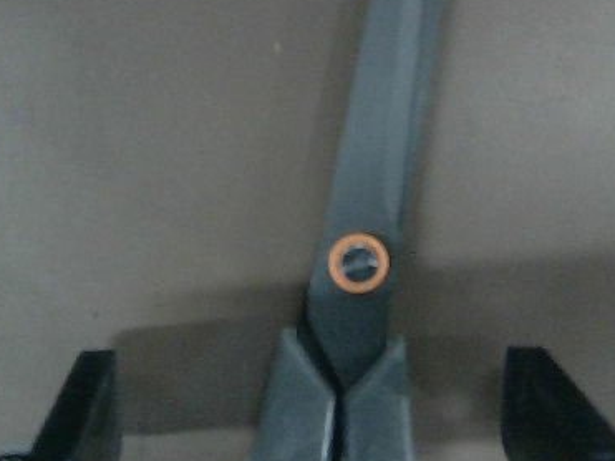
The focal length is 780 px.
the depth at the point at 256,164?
14.5 centimeters

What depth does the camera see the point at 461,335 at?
15.4 centimeters

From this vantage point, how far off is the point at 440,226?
14.9 centimeters

